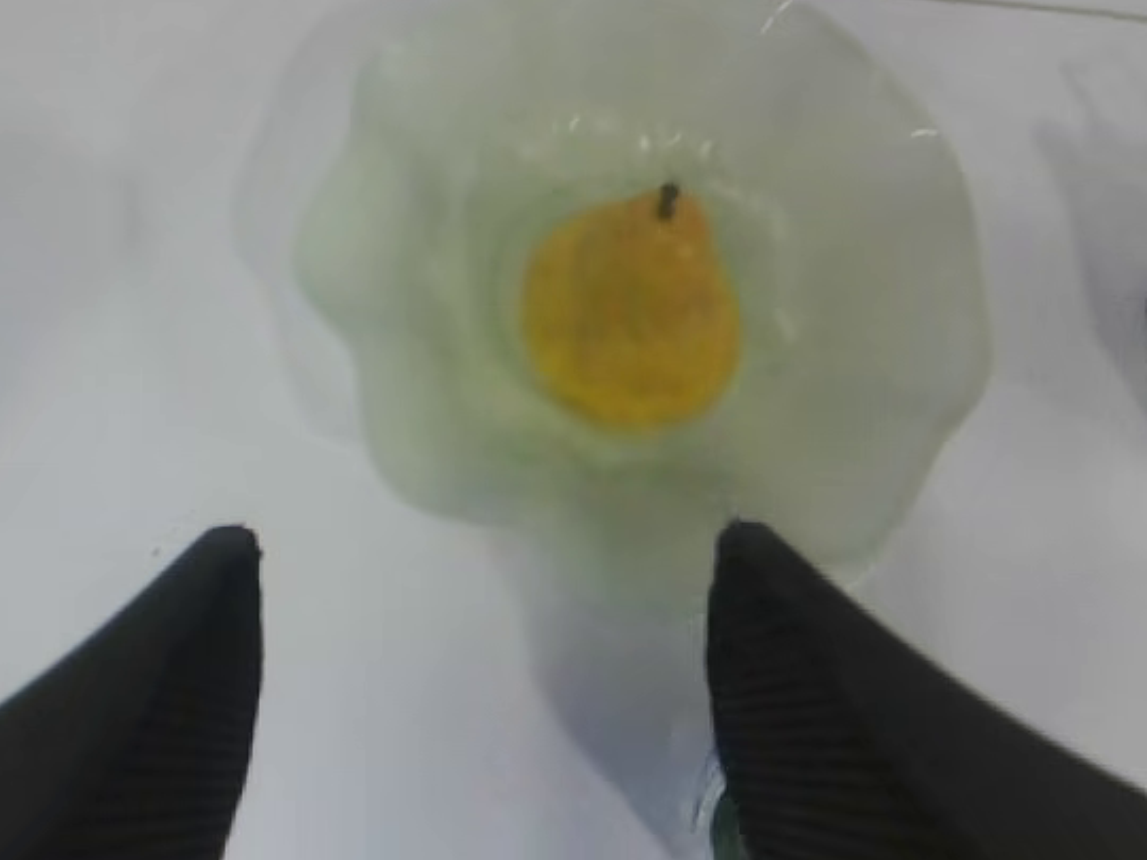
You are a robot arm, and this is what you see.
Please check if the pear's width goes beyond 6 inches.
no
I want to know how far the pear is from the camera. Answer in inches. No need to be exact.
approx. 12 inches
